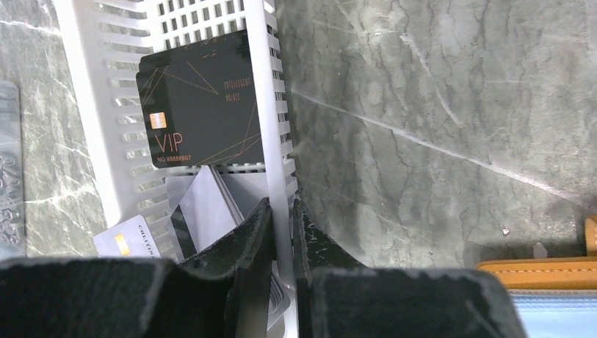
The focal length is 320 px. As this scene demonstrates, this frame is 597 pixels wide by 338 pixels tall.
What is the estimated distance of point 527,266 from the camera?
5.03 inches

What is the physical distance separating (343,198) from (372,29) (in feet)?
0.26

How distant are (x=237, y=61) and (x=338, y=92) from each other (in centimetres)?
5.1

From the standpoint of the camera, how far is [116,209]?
0.16 meters

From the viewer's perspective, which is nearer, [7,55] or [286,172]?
[286,172]

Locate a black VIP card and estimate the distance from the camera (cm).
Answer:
(201, 101), 16.4 cm

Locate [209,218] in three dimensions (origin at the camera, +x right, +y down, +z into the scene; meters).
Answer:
(-0.046, 0.026, 0.165)

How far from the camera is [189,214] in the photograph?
0.17 metres

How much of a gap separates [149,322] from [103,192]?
0.521 ft

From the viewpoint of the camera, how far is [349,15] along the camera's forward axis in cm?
14.3

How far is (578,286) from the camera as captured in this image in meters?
0.12

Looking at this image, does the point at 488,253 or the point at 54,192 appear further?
the point at 54,192

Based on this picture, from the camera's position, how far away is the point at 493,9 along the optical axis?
12.3cm

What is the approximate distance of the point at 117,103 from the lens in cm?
16.7

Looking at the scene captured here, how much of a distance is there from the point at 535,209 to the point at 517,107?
0.04 m

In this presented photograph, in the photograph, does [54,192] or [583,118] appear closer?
[583,118]

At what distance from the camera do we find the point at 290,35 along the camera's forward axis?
0.15 meters

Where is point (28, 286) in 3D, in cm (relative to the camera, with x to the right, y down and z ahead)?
(-2.8, 1.2, 3.2)
